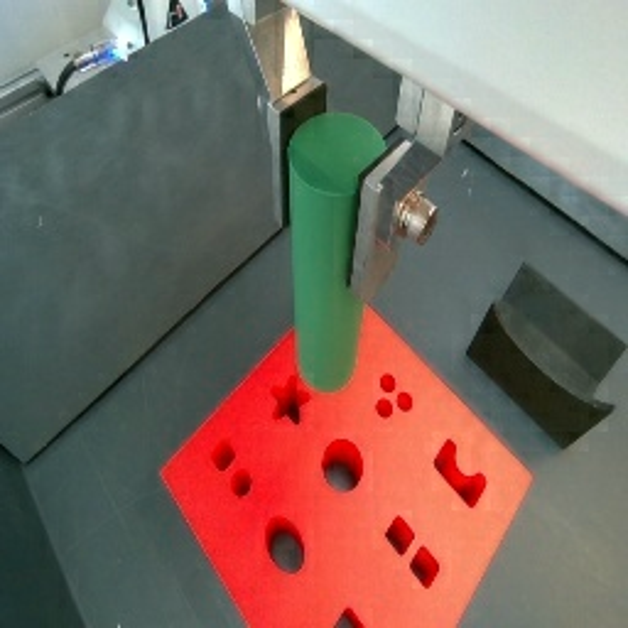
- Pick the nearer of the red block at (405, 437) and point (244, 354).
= red block at (405, 437)
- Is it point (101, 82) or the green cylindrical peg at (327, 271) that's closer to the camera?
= green cylindrical peg at (327, 271)
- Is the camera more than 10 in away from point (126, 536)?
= yes
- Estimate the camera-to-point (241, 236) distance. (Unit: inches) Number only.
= 18.6
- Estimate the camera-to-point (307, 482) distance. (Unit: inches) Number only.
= 12.8
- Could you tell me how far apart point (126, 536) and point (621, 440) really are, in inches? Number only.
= 19.5
